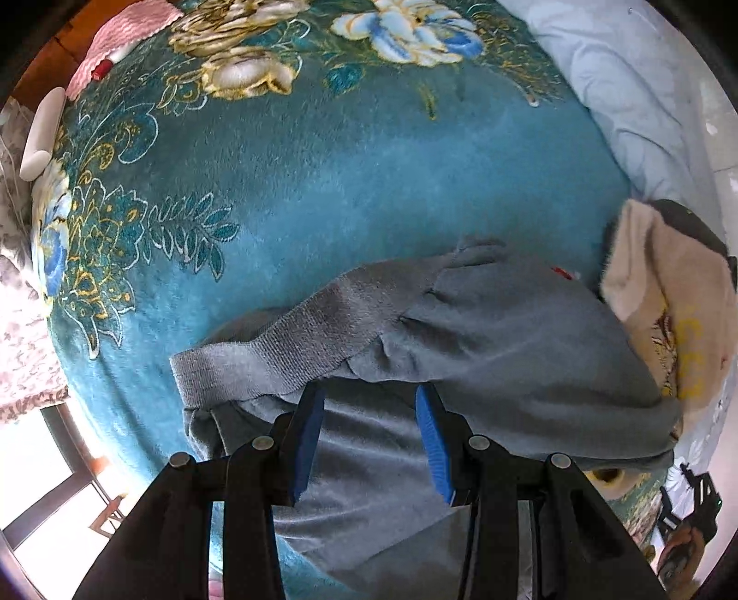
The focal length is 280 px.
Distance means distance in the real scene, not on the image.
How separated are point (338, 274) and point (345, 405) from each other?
8.0 centimetres

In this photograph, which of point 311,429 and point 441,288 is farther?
point 441,288

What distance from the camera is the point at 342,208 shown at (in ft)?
0.580

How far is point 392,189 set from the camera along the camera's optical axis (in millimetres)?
181

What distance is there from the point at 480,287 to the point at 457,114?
0.512 ft

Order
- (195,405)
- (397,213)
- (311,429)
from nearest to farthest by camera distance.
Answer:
(311,429) → (195,405) → (397,213)

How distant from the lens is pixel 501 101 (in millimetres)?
190

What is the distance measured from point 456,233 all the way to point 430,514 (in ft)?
0.707

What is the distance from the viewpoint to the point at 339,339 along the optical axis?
5.71 inches

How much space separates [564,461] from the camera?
0.061 meters

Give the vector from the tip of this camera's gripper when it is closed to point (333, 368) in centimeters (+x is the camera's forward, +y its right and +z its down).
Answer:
(1.8, -1.8, -0.7)

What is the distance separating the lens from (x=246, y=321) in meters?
0.162

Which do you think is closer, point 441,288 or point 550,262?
point 441,288

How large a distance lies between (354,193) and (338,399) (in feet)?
0.432

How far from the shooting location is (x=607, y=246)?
20.9 centimetres

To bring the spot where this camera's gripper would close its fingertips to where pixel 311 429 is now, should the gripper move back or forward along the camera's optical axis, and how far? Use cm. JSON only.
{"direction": "back", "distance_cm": 3.8}

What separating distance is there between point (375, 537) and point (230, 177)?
0.958ft

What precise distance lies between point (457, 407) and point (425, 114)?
0.222 m

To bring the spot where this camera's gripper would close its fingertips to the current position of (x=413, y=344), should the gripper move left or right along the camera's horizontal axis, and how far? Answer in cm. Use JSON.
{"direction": "right", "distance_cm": 2.5}

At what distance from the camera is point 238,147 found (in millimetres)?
166

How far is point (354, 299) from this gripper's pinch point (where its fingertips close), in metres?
0.046

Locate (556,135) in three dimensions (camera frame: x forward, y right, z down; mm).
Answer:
(198, 194, -185)

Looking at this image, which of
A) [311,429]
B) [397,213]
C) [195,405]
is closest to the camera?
[311,429]

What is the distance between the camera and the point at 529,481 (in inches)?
2.38

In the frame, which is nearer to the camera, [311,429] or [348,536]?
[311,429]

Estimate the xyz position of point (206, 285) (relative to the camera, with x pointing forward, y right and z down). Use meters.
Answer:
(0.165, -0.107, -0.020)

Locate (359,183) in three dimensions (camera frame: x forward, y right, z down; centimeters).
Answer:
(17.8, -0.6, -8.9)
